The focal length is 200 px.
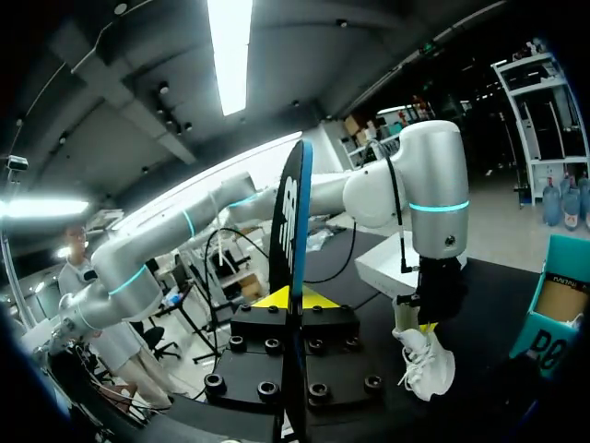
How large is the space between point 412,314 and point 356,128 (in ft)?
16.50

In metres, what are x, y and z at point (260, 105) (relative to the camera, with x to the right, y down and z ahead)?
(-0.858, -2.647, 4.034)

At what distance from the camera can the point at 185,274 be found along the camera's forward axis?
2.00 m

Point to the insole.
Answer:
[293,212]

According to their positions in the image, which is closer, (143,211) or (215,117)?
(215,117)

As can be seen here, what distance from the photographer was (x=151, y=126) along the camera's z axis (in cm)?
206.5

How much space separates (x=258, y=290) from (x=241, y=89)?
2.61m

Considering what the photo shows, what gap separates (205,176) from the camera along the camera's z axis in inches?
176.13

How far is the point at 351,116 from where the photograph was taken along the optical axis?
4.37 meters

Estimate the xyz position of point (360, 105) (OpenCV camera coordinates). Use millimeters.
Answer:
(1661, -2897, 4273)

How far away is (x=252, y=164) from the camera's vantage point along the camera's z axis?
190.92 inches

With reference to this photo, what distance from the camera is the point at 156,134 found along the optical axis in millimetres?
2325

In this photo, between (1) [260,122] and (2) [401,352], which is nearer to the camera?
(2) [401,352]

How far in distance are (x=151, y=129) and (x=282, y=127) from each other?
3.48m

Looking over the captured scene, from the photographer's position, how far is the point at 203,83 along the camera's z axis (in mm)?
2300

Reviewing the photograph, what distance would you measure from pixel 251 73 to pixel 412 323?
12.380 feet

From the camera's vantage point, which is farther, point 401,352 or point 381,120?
point 381,120

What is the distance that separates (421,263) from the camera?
26.0 cm
